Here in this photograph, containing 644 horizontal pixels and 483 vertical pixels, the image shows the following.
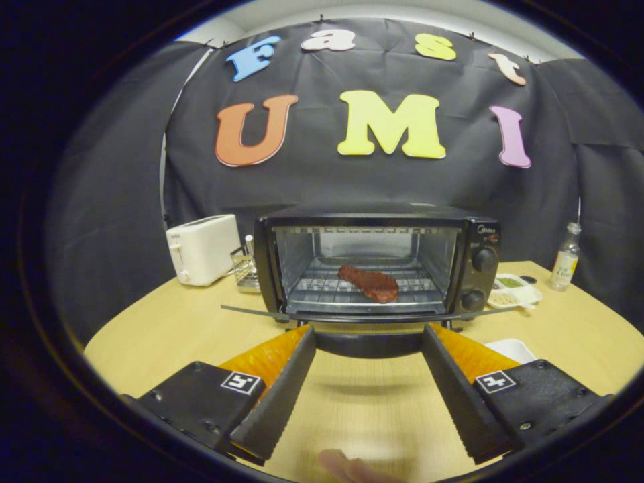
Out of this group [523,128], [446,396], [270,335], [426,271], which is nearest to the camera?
[446,396]

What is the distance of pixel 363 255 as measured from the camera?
522 mm

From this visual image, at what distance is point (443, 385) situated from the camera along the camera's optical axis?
0.074m

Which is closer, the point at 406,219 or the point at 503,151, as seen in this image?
the point at 406,219

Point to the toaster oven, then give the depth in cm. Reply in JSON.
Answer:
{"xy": [374, 265], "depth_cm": 48.9}

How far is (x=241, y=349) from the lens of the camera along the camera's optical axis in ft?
0.912

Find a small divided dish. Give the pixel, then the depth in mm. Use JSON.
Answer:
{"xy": [515, 292], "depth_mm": 314}

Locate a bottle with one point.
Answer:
(565, 258)

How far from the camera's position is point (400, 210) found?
0.307 meters

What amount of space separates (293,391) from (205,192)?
81.5 centimetres

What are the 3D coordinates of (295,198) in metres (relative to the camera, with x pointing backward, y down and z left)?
(-0.675, -0.153, 0.088)

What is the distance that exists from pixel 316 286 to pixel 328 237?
166 mm

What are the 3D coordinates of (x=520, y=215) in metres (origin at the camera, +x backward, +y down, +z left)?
(-0.541, -0.119, -0.718)

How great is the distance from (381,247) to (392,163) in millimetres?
320

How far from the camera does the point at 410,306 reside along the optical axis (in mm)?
300

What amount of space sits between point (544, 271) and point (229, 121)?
124.8 cm

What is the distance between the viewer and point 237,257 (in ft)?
1.436

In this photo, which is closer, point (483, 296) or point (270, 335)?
point (483, 296)

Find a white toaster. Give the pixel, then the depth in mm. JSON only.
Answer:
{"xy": [203, 248], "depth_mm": 479}

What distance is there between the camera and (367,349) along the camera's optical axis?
132 millimetres

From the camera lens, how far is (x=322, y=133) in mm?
618
